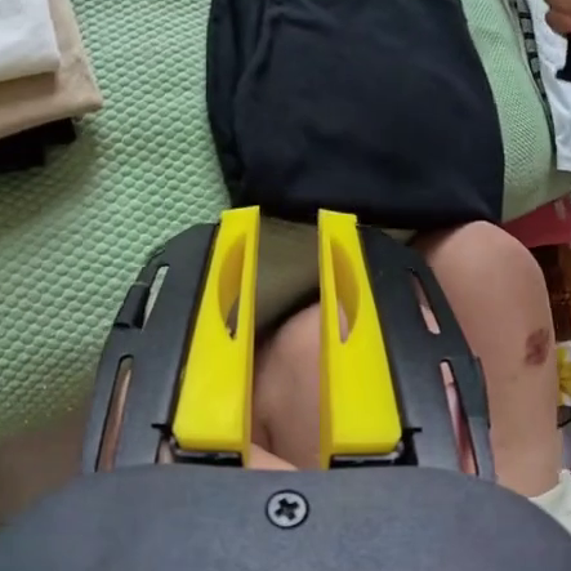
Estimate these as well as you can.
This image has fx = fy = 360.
Q: Is the spot at pixel (63, 320) less than 30 cm away from where the picture was taken? Yes or no?
A: yes
Q: Tell me the distance from the viewpoint to the spot at pixel (166, 521). Tell me briefly.
A: 5.1 cm or so.
Q: How far off is the spot at pixel (300, 203) from whoever took this picture? Tell me briefly.
A: 28.2 cm, roughly.
Q: is the spot at pixel (402, 21) nearer to camera compared to the spot at pixel (192, 125)
Yes or no?
A: no
Q: Give the depth of the spot at pixel (248, 551) relative to the camera. Tell me briefly.
A: 4.8 cm, roughly.
Q: What depth would a depth sensor at the camera report for the spot at pixel (103, 58)? Tell me briefly.
A: It's about 21.6 cm away.
Q: How far is the spot at pixel (402, 21) to the spot at pixel (166, 521)? Tell me briefly.
A: roughly 48.7 cm
Q: Please estimate how far the spot at pixel (192, 125) lies from the spot at pixel (103, 58). Tell me briefly.
A: Around 8.9 cm.
